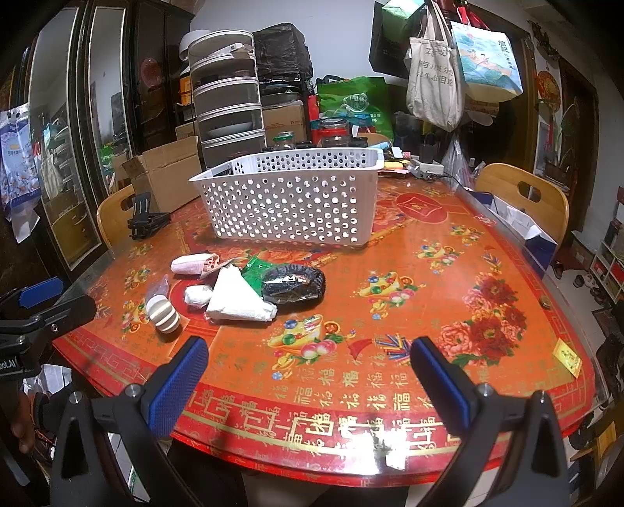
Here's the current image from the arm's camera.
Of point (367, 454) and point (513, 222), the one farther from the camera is point (513, 222).
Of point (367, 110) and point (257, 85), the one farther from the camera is point (367, 110).
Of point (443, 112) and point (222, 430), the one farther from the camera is point (443, 112).
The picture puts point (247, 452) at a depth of 13.9 cm.
